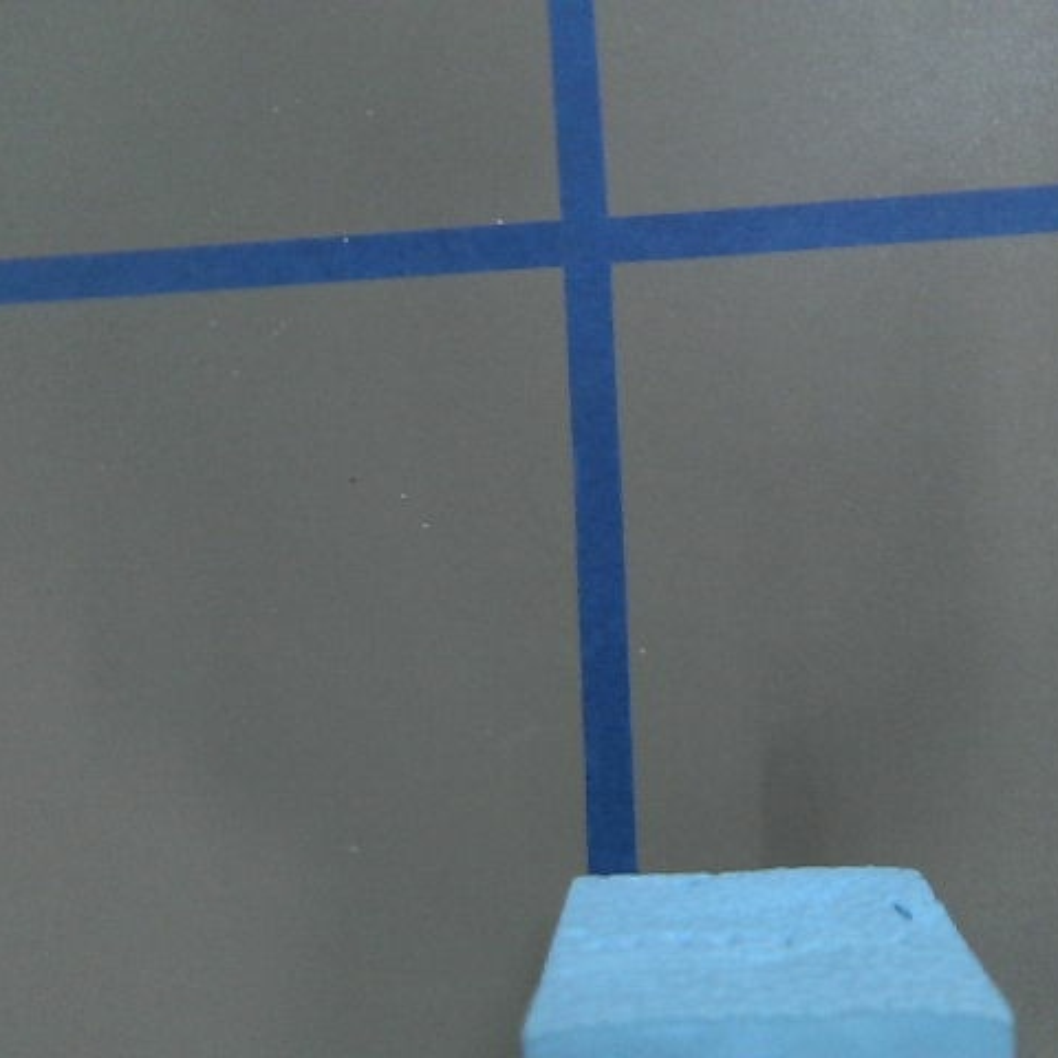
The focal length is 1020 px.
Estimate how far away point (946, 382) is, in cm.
20.4
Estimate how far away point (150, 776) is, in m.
0.208
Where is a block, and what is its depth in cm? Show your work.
Location: (794, 959)
Endpoints: (547, 962), (977, 962)
Size in pixels = 977 - 547 = 430 px
True size ≈ 5.2 cm
Depth = focal length · true size / size in pixels = 1020 · 5.2 / 430 = 12.3 cm
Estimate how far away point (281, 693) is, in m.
0.208
